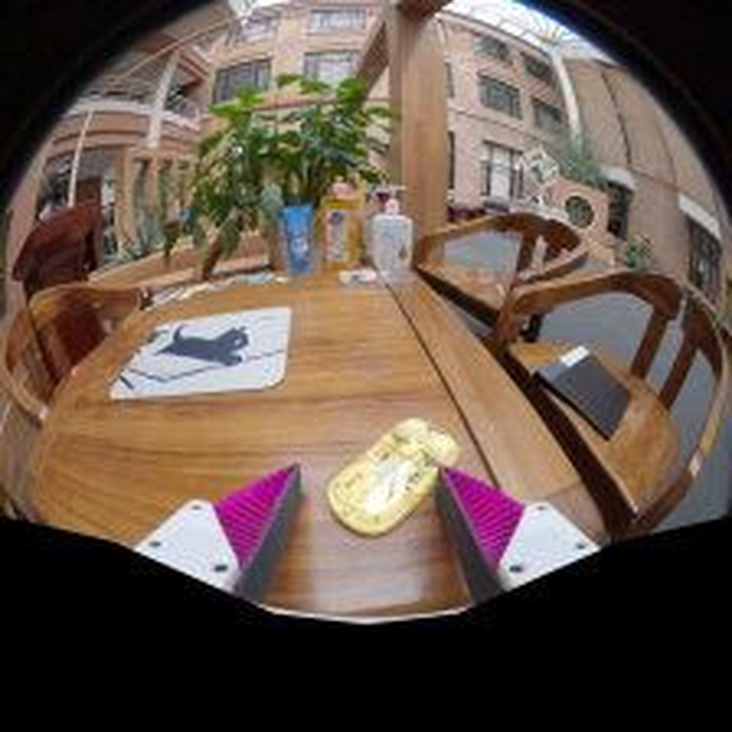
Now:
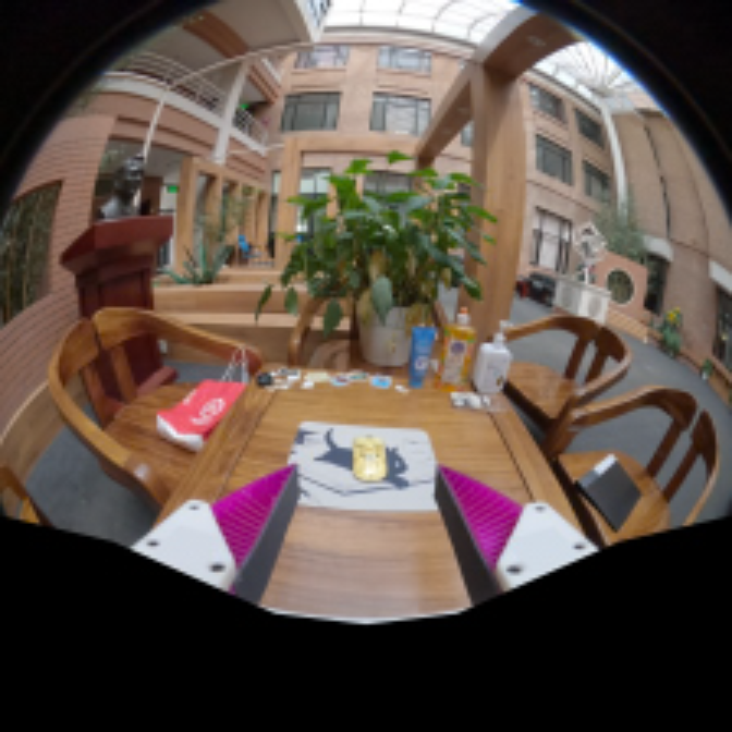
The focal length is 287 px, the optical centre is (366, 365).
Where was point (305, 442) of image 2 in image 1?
[154, 341]
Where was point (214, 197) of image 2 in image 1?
[150, 179]
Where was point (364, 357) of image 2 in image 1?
hidden
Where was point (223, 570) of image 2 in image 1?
on the gripper
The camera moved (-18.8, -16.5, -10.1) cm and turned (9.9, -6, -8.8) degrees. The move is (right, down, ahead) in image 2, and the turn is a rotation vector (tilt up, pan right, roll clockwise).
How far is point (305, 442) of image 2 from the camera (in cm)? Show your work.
Match in image 1: (154, 341)
Lens distortion: too large to triangulate
Estimated depth ≈ 51.1 cm
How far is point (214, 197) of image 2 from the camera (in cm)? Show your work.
Match in image 1: (150, 179)
Lens distortion: too large to triangulate
Estimated depth ≈ 452.4 cm
